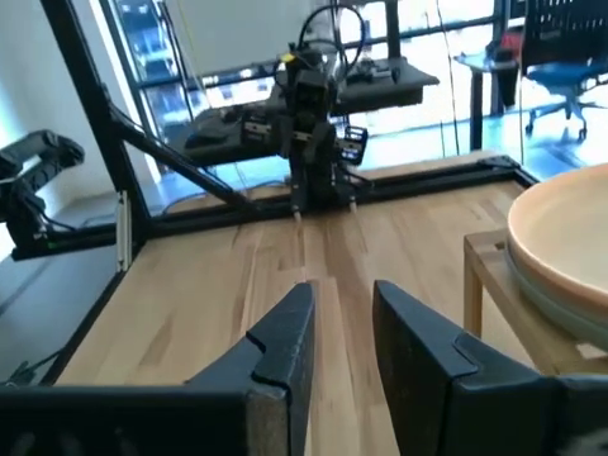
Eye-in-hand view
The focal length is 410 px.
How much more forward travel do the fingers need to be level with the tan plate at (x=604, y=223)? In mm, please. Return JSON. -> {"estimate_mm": 181}
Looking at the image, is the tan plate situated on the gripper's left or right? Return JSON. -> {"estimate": "right"}
